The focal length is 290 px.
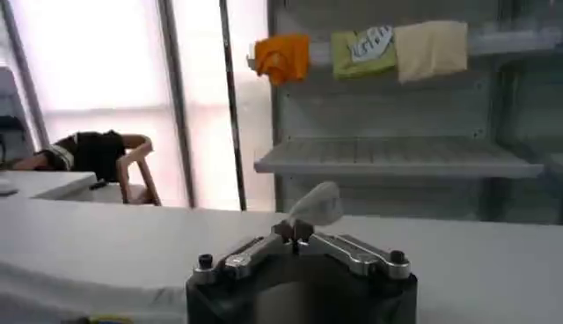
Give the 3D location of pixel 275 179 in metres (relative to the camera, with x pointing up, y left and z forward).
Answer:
(-0.065, 0.040, 1.459)

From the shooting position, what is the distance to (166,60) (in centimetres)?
174.3

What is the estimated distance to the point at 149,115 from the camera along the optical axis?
1897 mm

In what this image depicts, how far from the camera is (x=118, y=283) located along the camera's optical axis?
337 mm

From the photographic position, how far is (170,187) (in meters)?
2.009

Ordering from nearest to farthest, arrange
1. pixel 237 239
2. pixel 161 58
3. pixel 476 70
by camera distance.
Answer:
pixel 237 239, pixel 476 70, pixel 161 58

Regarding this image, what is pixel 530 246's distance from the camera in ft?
1.180

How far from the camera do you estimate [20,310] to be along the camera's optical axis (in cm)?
30.3

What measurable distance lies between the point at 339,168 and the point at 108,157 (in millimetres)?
1444

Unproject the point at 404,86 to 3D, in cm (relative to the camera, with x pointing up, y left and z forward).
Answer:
(34.1, -51.8, 122.8)

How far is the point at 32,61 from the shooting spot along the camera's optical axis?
2.023 meters

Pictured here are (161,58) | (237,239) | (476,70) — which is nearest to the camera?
(237,239)

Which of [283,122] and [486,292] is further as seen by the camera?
[283,122]

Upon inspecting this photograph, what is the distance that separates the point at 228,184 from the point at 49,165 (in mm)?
981

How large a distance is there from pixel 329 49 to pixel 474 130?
2.472 ft

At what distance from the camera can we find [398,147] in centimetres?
112.9

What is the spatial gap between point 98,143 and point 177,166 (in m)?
0.475

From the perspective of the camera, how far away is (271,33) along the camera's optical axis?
4.342 ft

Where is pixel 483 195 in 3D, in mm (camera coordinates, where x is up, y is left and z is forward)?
(-127, -861, 1224)

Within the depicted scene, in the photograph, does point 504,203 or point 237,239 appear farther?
point 504,203

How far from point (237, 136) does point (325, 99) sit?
1.771ft

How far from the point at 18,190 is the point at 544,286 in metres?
1.032

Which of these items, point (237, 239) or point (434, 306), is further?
point (237, 239)
